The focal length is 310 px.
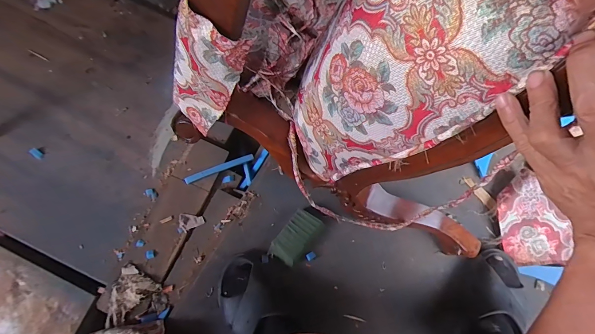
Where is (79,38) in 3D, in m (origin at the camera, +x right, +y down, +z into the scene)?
(-0.541, -0.319, 0.783)

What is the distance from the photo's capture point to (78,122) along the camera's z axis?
2.367 ft

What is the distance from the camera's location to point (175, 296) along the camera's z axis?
62.6 centimetres

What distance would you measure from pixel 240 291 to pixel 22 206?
0.525m

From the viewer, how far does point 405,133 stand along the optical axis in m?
0.337

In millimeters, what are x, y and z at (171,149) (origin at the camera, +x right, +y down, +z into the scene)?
(-285, -39, 715)

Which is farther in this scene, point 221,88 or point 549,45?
point 221,88

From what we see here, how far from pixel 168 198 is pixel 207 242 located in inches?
5.25

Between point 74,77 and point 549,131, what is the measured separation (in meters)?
0.904

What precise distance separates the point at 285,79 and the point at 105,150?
43.8cm

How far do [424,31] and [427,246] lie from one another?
520mm

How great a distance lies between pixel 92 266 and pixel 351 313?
55.1cm

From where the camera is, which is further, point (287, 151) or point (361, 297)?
point (361, 297)

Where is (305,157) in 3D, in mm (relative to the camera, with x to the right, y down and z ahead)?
(14, -15, 526)

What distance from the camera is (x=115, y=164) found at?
69.5cm

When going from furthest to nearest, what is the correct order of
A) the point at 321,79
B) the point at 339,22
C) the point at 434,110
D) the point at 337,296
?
the point at 337,296 → the point at 321,79 → the point at 339,22 → the point at 434,110

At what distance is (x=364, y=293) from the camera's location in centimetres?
63.2

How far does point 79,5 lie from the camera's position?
0.809m

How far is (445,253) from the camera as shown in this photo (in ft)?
2.133

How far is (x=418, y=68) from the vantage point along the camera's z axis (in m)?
0.272

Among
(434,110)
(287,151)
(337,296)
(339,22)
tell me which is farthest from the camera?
(337,296)

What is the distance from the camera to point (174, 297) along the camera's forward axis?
2.060 feet

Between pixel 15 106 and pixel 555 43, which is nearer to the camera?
pixel 555 43
